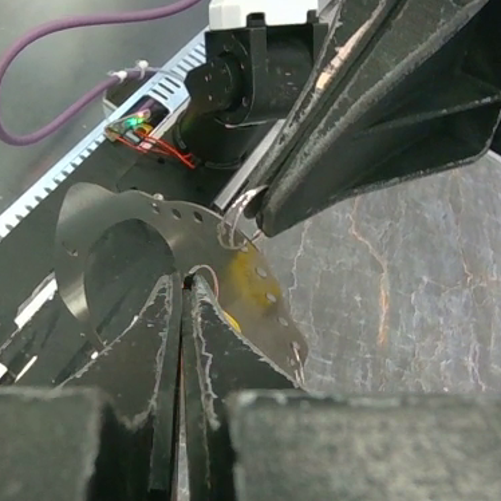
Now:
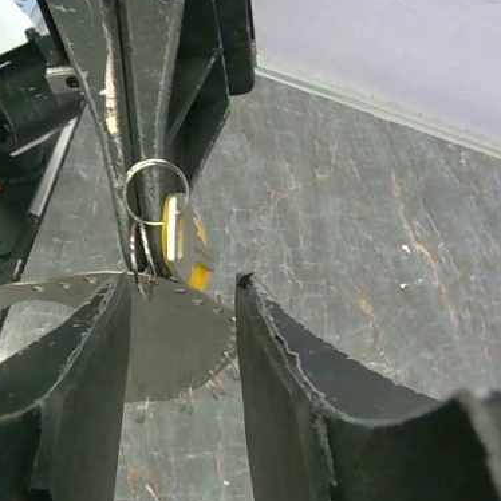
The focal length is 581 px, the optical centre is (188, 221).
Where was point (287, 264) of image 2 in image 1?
[472, 360]
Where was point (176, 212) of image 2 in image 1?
moved
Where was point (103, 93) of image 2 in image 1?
moved
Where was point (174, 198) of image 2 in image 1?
moved
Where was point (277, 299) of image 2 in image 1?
[454, 395]
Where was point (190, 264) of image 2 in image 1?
moved
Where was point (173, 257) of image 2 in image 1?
moved
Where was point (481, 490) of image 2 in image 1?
on the gripper
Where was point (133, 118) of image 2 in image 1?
moved
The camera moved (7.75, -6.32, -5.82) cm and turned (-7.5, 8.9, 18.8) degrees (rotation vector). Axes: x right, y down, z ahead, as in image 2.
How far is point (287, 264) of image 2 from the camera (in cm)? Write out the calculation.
Match in image 1: (472, 360)
Lens distortion: small
Corrected for the turn = (472, 360) rotated by (7.5, -8.9, -18.8) degrees = (381, 200)
Disparity in x = 381 - 287 = 94 px
Pixels from centre = 381 - 188 = 193 px
Depth = (focal length × move right - pixels from centre × move ahead) / disparity = (581 × 7.75 - 193 × (-5.82)) / 94 = (4502.75 - (-1123.26)) / 94 = 5626.01 / 94 = 59.9 cm
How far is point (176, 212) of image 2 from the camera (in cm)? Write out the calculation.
Match in image 1: it moved, so can't triangulate
Estimated depth ≈ 16.2 cm
